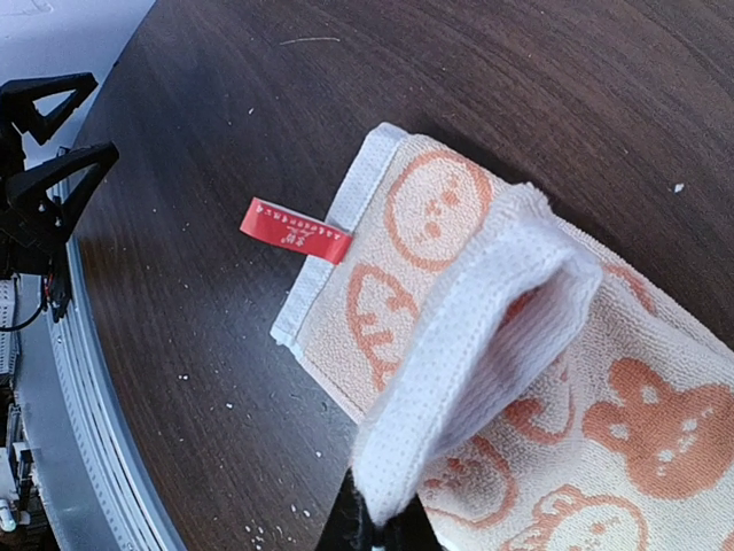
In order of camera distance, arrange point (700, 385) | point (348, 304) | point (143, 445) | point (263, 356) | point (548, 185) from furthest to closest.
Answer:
point (143, 445) → point (263, 356) → point (348, 304) → point (548, 185) → point (700, 385)

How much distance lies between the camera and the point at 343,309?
183 millimetres

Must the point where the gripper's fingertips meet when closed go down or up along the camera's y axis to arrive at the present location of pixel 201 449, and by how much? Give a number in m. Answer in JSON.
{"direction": "down", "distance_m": 0.071}

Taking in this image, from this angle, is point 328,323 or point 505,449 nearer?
point 505,449

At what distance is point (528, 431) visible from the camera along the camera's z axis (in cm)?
11.7

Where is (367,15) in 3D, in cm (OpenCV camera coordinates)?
(-0.3, -15.8, 20.3)

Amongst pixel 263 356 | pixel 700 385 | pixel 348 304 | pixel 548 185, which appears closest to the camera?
pixel 700 385

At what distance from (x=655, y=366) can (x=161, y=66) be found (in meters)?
0.462

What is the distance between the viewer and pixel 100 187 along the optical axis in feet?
1.199

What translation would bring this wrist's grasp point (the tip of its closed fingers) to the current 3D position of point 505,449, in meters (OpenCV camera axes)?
(0.044, 0.007, 0.028)

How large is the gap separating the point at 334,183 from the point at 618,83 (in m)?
0.151

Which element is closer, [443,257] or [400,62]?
[443,257]

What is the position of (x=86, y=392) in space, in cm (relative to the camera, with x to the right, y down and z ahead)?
(-32.7, 13.6, 34.7)

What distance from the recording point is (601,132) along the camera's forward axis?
13.9 centimetres

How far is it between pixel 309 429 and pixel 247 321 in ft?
0.242

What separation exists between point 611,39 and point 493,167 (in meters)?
0.090

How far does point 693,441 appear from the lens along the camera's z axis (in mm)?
98

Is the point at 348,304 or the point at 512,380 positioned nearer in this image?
the point at 512,380

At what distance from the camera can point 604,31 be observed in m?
0.137

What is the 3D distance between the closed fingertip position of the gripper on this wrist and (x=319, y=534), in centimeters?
13.9

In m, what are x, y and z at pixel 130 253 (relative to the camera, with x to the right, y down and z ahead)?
(-0.220, -0.018, 0.307)

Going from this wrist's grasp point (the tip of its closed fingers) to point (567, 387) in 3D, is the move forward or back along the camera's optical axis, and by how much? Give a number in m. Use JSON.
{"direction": "forward", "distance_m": 0.020}

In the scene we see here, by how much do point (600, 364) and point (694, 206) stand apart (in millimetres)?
80

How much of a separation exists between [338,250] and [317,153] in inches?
2.53

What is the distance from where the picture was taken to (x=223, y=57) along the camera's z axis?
0.885ft

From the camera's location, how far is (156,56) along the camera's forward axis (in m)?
0.339

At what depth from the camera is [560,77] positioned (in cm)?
14.9
